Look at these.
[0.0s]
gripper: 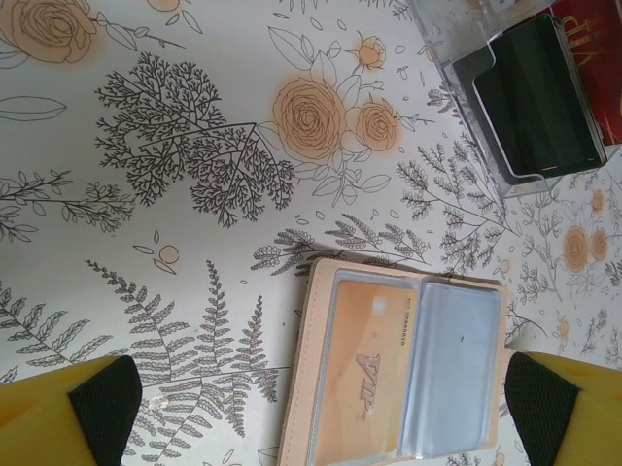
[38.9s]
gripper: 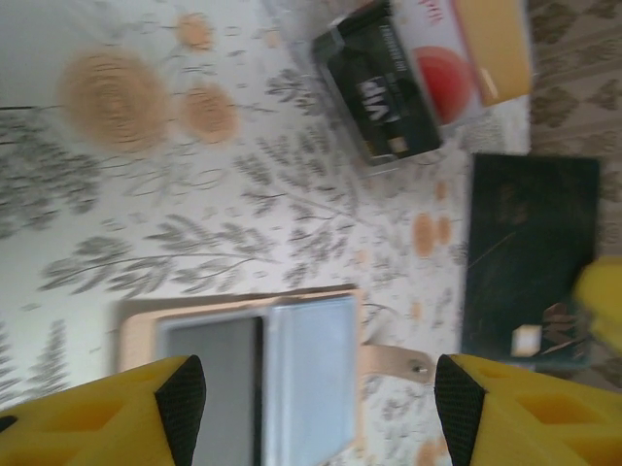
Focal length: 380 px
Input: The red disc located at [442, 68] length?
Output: Probably 43 mm.
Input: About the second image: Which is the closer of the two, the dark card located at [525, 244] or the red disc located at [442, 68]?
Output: The dark card, it seems.
